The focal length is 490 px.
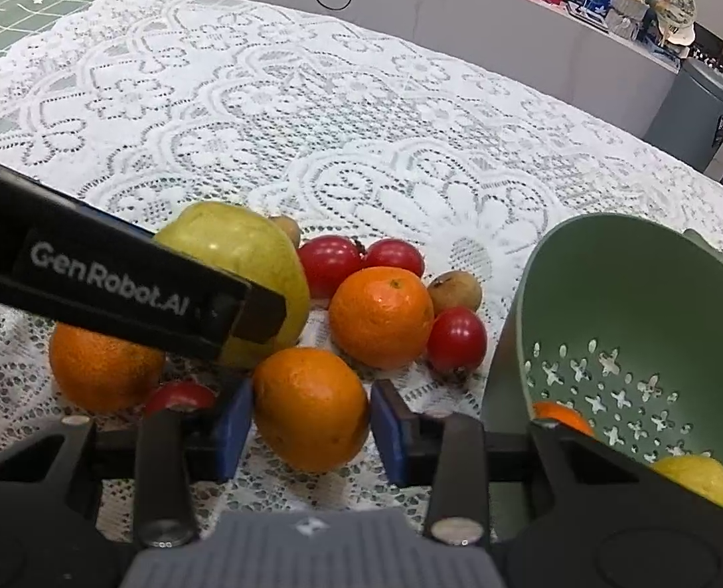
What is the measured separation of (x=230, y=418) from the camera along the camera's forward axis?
0.358 feet

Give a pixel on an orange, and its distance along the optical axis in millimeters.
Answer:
[311, 409], 144 millimeters

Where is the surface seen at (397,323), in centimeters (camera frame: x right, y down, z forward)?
(1.5, 1.2, 20.5)

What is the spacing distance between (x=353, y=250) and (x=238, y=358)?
8.4 centimetres

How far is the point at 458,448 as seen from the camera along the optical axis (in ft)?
0.298

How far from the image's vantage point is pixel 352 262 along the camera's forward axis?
0.231 metres

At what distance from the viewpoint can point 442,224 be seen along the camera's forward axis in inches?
11.84

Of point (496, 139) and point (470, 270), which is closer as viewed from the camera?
point (470, 270)

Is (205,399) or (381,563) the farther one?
(205,399)

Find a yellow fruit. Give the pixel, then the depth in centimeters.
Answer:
(699, 479), 16.0 centimeters

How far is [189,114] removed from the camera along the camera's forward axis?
1.057 ft

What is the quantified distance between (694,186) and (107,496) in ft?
1.973

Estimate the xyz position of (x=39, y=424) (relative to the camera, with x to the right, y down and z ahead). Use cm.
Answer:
(-13.0, 5.6, 16.7)

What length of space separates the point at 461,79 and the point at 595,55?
1.295m

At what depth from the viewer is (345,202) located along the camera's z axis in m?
0.297

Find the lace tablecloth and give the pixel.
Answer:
(254, 103)

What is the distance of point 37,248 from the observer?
0.067m

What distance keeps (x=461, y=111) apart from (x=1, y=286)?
41.1 centimetres

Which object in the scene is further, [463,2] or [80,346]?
[463,2]

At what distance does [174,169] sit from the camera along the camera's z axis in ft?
0.919

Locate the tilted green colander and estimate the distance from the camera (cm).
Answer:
(719,303), 21.9 cm
